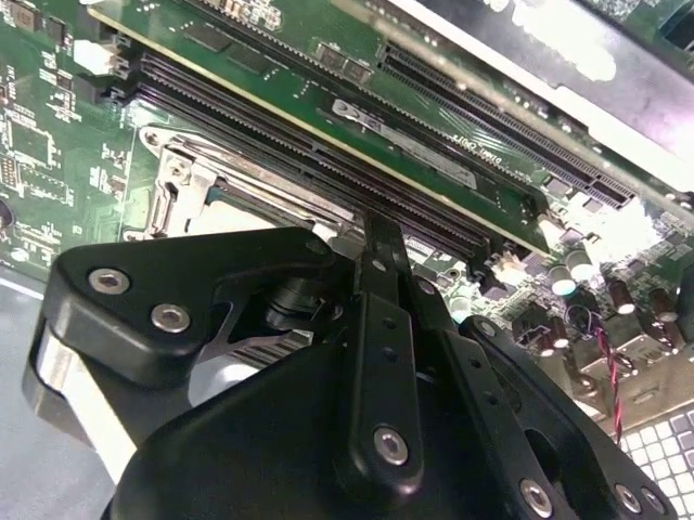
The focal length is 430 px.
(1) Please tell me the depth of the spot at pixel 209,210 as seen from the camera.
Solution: approximately 16.6 cm
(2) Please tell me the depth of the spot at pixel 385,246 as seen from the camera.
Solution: approximately 13.4 cm
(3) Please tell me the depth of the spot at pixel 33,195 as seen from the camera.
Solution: approximately 18.5 cm
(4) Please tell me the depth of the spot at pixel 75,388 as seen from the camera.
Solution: approximately 7.1 cm
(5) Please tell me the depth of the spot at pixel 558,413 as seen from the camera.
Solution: approximately 9.5 cm
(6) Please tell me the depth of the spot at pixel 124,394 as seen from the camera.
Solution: approximately 6.7 cm
